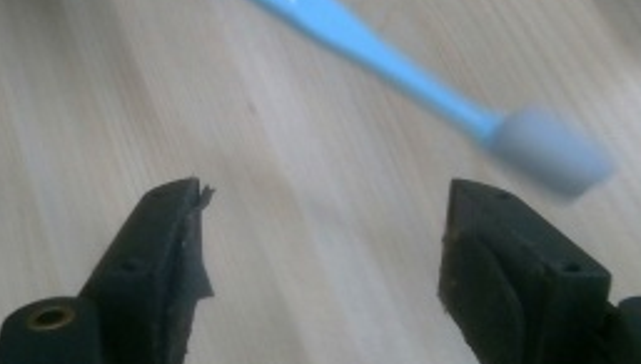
[request] Looking at this photo, is the spot at pixel (110, 120) or the spot at pixel (619, 118) farther from where the picture was taken? Answer in a sentence.
[reply] Between the spot at pixel (110, 120) and the spot at pixel (619, 118), the object deeper in the scene is the spot at pixel (619, 118).
[request] What's the distance to the spot at pixel (143, 83) from the camera position? A rough figure will do. Answer in a sentence.
[reply] The camera is separated from the spot at pixel (143, 83) by 193 mm.
[request] How far does the spot at pixel (23, 245) lie from the point of view of this shot? A rough figure will do. Answer in a sentence.
[reply] In camera coordinates, the spot at pixel (23, 245) has a depth of 166 mm.
[request] Give me the range from the camera to the spot at pixel (31, 208). A rough figure will do. Answer in a sentence.
[reply] The z-distance from the camera to the spot at pixel (31, 208) is 171 mm.
[request] Camera-to-spot at pixel (83, 1) range? A rough figure will do. Answer in a sentence.
[reply] Along the camera's viewing axis, the spot at pixel (83, 1) is 201 mm out.
[request] Any idea how far the spot at pixel (23, 245) is from the spot at pixel (83, 1)? A rough figure will do. Answer in a sentence.
[reply] The segment joining the spot at pixel (23, 245) and the spot at pixel (83, 1) has a length of 97 mm.
[request] what depth is the spot at pixel (265, 81) at
A rough figure will do. Answer in a sentence.
[reply] The estimated depth of the spot at pixel (265, 81) from the camera is 201 mm.
